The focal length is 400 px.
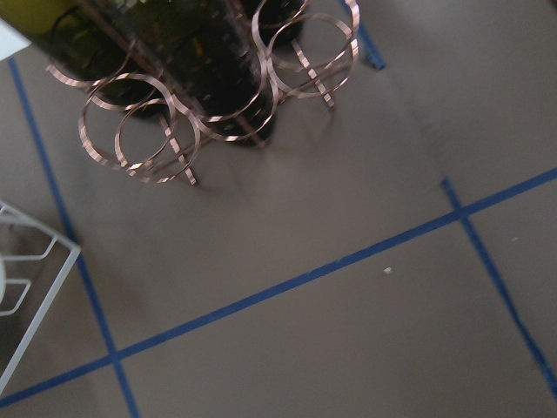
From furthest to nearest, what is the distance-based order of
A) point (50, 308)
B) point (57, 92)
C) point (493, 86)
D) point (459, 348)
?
point (57, 92)
point (50, 308)
point (493, 86)
point (459, 348)

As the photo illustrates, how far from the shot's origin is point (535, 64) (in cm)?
41.8

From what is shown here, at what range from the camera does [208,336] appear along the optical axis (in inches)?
16.85

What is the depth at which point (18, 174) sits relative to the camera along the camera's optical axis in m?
0.48

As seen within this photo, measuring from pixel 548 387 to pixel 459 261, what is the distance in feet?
0.46

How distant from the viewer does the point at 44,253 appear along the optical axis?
458 millimetres

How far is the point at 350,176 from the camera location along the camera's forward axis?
0.43 meters

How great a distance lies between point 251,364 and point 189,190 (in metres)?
0.20

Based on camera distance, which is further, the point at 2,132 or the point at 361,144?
the point at 2,132

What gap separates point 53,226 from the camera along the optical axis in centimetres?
46.7

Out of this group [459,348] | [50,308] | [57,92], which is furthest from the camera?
[57,92]

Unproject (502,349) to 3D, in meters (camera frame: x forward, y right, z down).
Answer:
(0.390, 0.216, 0.133)

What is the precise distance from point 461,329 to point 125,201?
38.0 cm

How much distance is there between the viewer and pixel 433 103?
42.7 centimetres

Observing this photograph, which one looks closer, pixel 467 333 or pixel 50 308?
pixel 467 333

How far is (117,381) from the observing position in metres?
0.43

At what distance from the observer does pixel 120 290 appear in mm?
447

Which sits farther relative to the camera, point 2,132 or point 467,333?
point 2,132

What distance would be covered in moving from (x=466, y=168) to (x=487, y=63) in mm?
116

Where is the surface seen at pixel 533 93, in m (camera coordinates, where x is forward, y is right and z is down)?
(0.415, 0.262, -0.121)

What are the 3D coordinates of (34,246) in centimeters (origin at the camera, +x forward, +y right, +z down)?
(46.4, -28.1, 4.1)

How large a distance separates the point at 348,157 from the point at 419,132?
7.7cm

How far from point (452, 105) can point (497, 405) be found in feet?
0.98
